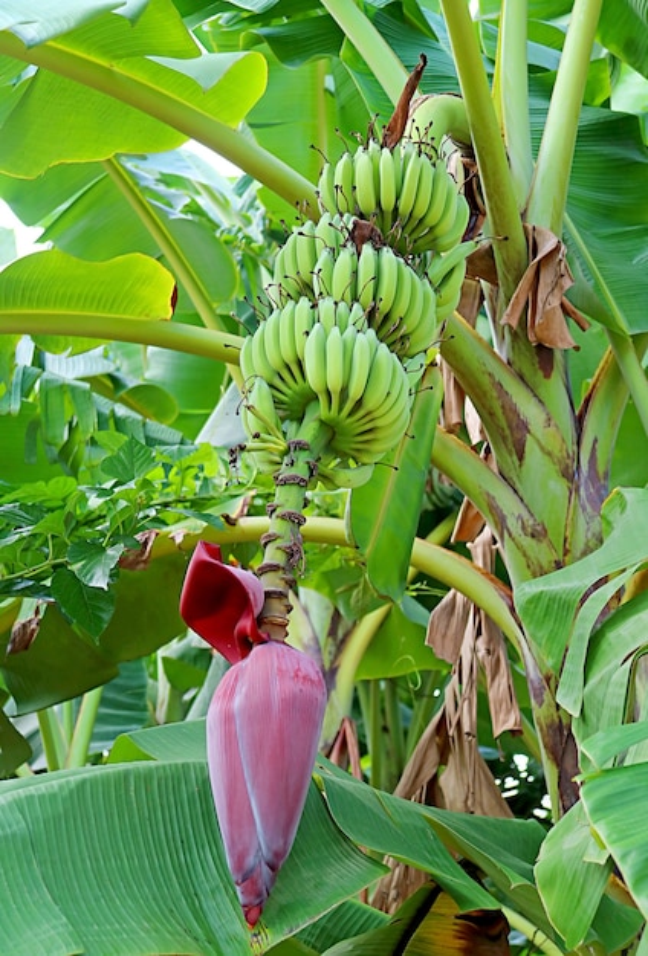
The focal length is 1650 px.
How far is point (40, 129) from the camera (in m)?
3.85
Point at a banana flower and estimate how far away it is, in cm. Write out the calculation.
Pixel: (254, 726)
Edge pixels: (214, 545), (257, 921)
Size in pixels = sqrt((257 - 214)^2 + (921 - 545)^2) = 378 px
True size ≈ 50.3 cm
Depth = focal length * true size / size in pixels = 1650 * 50.3 / 378 = 219.6 cm
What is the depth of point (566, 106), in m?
3.55
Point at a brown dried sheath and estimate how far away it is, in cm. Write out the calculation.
Pixel: (402, 107)
Edge pixels: (387, 147), (424, 54)
Size in pixels = sqrt((424 - 387)^2 + (147 - 54)^2) = 100 px
True size ≈ 17.2 cm
Depth = focal length * true size / size in pixels = 1650 * 17.2 / 100 = 283.8 cm
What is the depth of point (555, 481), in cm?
331.0
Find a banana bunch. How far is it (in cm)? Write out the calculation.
Pixel: (326, 379)
Edge pixels: (246, 339), (407, 422)
Size in pixels = sqrt((407 - 246)^2 + (422 - 339)^2) = 181 px
True size ≈ 27.4 cm
Depth = focal length * true size / size in pixels = 1650 * 27.4 / 181 = 249.8 cm
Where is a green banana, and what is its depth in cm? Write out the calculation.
Pixel: (335, 367)
Edge pixels: (333, 414), (335, 326)
Size in pixels = sqrt((335 - 333)^2 + (414 - 326)^2) = 88 px
True size ≈ 13.0 cm
Depth = focal length * true size / size in pixels = 1650 * 13.0 / 88 = 243.8 cm
